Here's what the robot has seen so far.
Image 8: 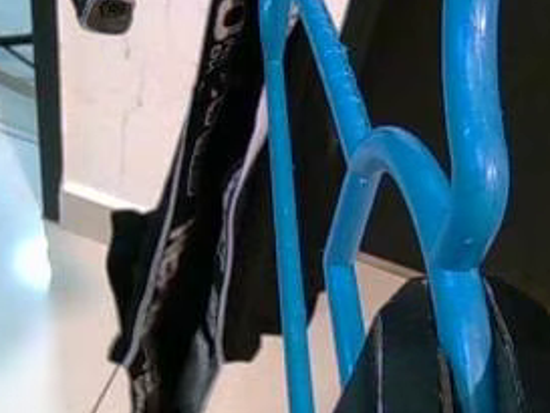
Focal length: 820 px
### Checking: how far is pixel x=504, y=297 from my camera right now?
approx. 8.6 centimetres

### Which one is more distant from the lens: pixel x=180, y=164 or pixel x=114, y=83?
pixel x=114, y=83

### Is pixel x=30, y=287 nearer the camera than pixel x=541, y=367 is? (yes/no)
no

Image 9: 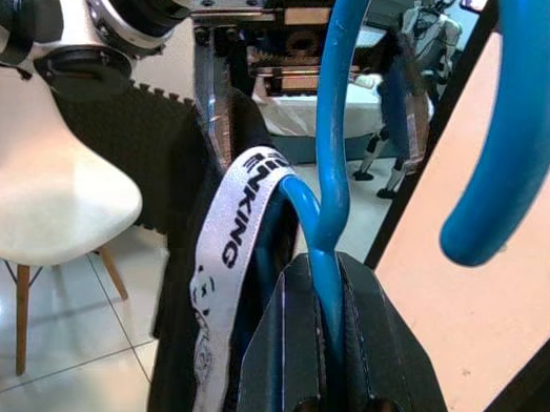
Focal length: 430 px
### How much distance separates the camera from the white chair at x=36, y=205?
approx. 91.0 centimetres

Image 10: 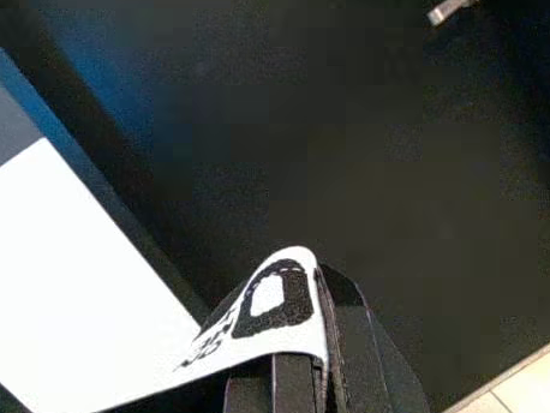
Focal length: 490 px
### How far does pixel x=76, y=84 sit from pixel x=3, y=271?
approx. 31.9 centimetres

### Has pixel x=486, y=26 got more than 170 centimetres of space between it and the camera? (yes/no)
no

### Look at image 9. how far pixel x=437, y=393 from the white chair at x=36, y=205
approx. 99.4 centimetres

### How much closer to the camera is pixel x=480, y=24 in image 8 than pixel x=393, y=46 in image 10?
79.9 centimetres

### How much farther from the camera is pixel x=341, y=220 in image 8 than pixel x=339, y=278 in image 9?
6.7 centimetres

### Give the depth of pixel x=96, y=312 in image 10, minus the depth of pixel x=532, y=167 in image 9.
71.6 centimetres

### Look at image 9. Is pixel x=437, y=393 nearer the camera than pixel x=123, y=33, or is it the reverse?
pixel x=437, y=393

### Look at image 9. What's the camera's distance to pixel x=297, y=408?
approx. 6.4 centimetres

